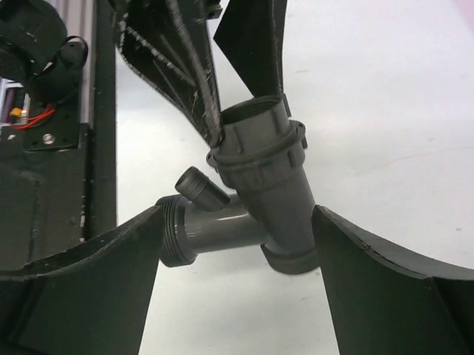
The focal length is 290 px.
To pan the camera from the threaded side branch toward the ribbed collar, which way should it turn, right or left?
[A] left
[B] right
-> [B]
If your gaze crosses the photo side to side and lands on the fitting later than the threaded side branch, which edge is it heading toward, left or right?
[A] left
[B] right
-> [B]
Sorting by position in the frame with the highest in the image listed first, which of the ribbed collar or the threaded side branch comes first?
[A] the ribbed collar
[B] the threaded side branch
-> [A]
